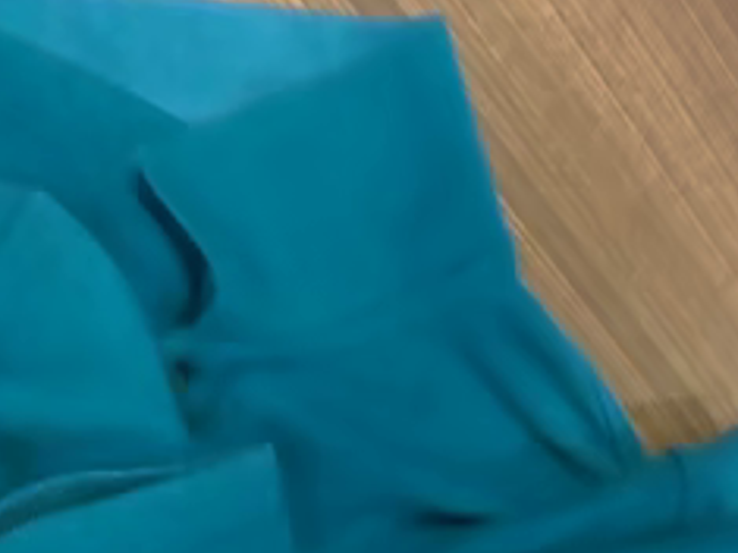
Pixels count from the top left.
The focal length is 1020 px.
Operator: How far does the spot at (390, 61) lie from the point of view of this shot? Round it.
Robot: about 33 cm
Operator: How far back from the lens is the spot at (1, 438)? Round it.
Robot: about 22 cm
Operator: Based on this photo, what's the distance between the spot at (736, 26) and the spot at (133, 406)? Round it.
Robot: about 31 cm
Operator: quick check: the spot at (736, 26) or the spot at (519, 124) closer to cam?
Robot: the spot at (519, 124)
Operator: Depth to the spot at (230, 102), please. Round it.
Robot: about 30 cm
Operator: Depth reading at the spot at (133, 406)? Round it.
Robot: about 24 cm
Operator: Give me the range from the camera to the spot at (259, 460). Round it.
Robot: about 26 cm
